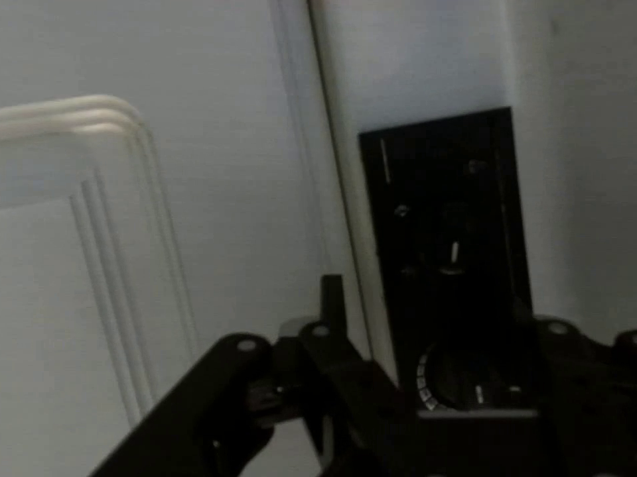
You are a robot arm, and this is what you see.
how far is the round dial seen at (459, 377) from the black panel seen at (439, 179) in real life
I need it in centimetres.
6.8 cm
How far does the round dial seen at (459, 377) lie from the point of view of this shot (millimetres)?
167 mm
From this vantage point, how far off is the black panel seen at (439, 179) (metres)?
0.159 m
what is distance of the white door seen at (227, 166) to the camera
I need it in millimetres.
160 mm
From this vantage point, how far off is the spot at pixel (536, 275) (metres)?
0.166 m
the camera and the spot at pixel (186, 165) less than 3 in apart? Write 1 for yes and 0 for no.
0
